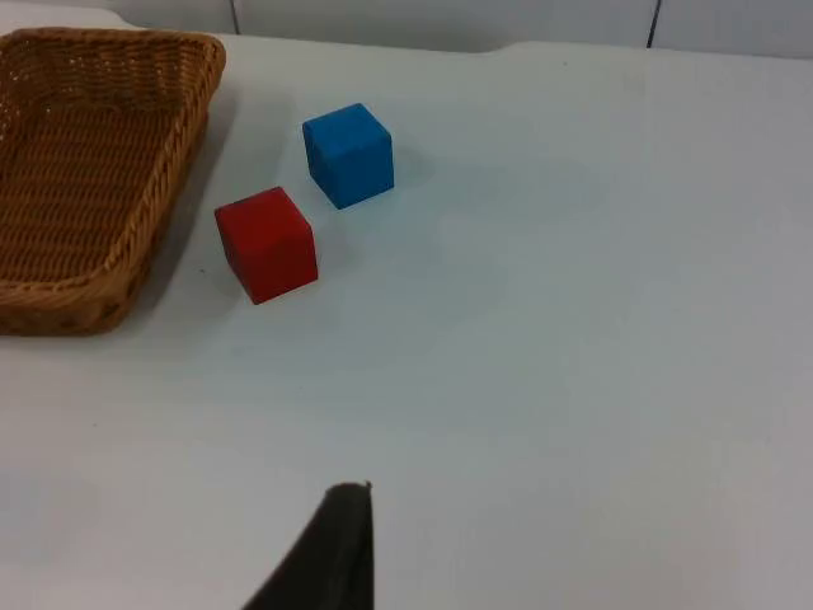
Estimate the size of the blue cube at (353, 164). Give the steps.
Real size ≈ 6.8 cm
Edges: (334, 110), (366, 199)
Size in the image = √((366 − 334)² + (199 − 110)²) = 95 px
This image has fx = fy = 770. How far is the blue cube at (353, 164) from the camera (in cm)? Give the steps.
Distance from the camera = focal length × real size / size in the image = 770 × 6.8 / 95 = 55.1 cm
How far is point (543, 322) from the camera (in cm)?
50.3
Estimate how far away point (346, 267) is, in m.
0.540
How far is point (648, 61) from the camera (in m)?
0.696
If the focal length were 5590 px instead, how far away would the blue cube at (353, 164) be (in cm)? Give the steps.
Distance from the camera = focal length × real size / size in the image = 5590 × 6.8 / 95 = 400.1 cm
